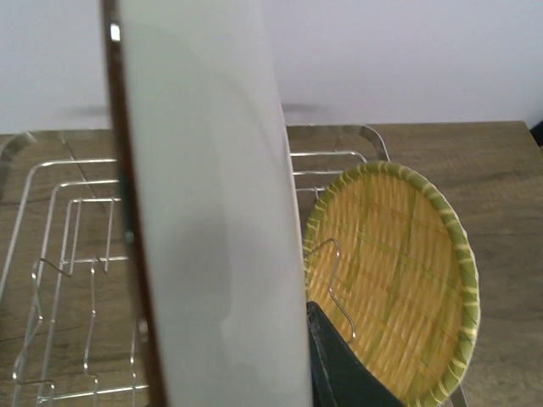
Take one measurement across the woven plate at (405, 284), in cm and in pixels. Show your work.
True span ≈ 15.9 cm
Opposite edges: (351, 170), (454, 388)
Span in the image = √((454 - 351)² + (388 - 170)²) = 241 px
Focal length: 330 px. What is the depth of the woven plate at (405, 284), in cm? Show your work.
Depth = focal length · true span / span in the image = 330 · 15.9 / 241 = 21.8 cm
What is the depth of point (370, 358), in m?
0.243
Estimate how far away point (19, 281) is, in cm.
30.8
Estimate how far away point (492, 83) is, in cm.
40.5
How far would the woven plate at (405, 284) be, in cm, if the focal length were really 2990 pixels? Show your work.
Depth = focal length · true span / span in the image = 2990 · 15.9 / 241 = 197.3 cm
